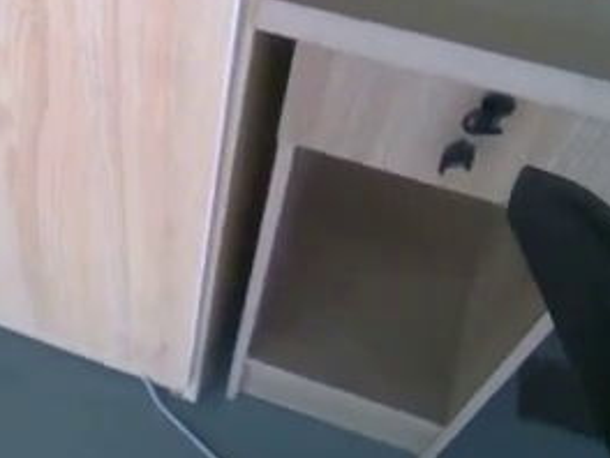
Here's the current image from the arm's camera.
Check: pixel (84, 1) nearer than 230 mm to camera?
no
What's the camera's distance to pixel (361, 373)?
Approximately 965 mm.
Given 700 mm, is the cabinet at pixel (72, 56) nearer the camera than that?
yes
If I'm looking through this camera, how far away is pixel (54, 181)?
That's 668 mm.
Give me the range from the camera to pixel (105, 399).
That's 993 mm.
